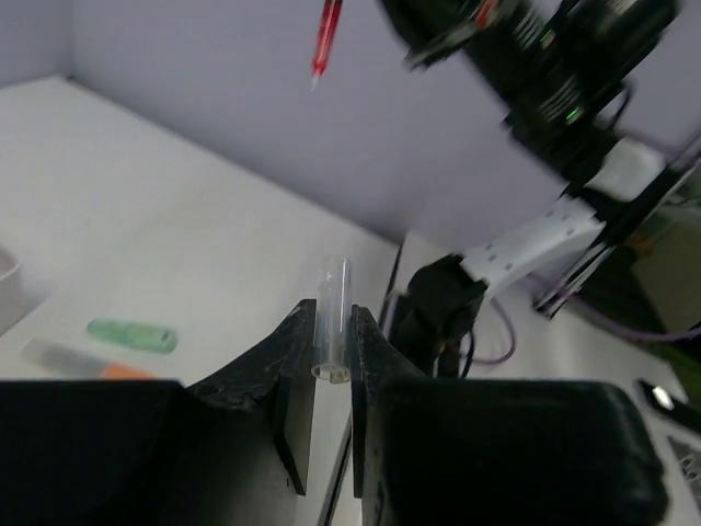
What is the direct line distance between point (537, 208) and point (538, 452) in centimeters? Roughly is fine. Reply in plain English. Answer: The distance is about 79 centimeters.
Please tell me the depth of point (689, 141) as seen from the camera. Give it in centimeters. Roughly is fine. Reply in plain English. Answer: Maybe 63 centimeters.
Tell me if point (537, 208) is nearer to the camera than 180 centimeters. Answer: yep
